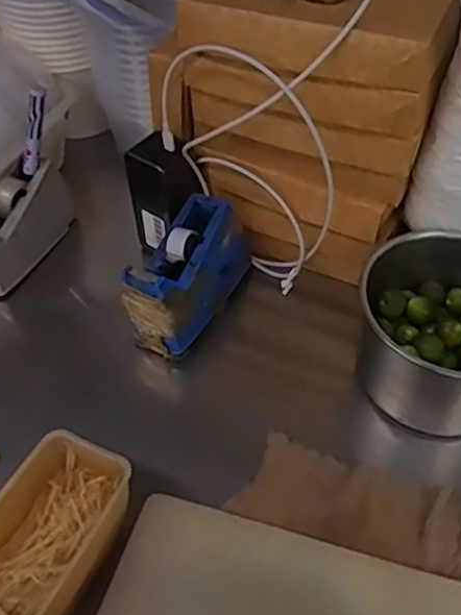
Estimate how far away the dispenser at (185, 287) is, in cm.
61.1
